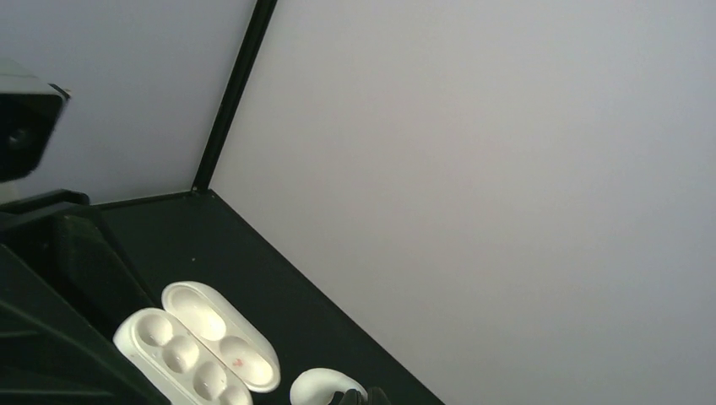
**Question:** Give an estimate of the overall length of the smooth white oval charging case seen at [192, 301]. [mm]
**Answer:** 65 mm

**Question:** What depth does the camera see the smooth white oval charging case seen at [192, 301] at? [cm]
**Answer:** 16.3 cm

